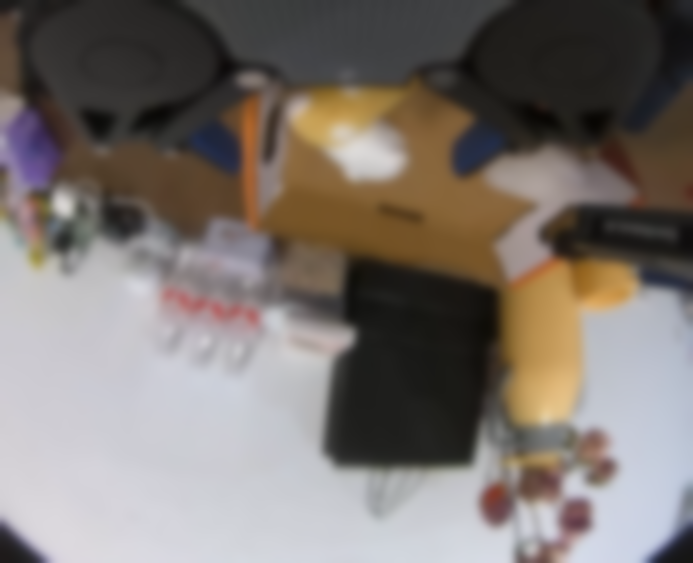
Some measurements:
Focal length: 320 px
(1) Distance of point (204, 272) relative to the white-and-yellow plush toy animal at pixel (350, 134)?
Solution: ~40.0 cm
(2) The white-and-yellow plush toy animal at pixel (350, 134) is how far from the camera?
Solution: ~22.4 cm
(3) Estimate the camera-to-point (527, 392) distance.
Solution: ~36.6 cm
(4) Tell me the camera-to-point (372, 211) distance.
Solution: ~38.3 cm
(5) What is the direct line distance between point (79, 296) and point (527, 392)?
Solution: ~80.2 cm
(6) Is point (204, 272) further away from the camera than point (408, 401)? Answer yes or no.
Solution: yes
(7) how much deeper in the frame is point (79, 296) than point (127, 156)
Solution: ~12.3 cm
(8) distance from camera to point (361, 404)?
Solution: ~42.2 cm
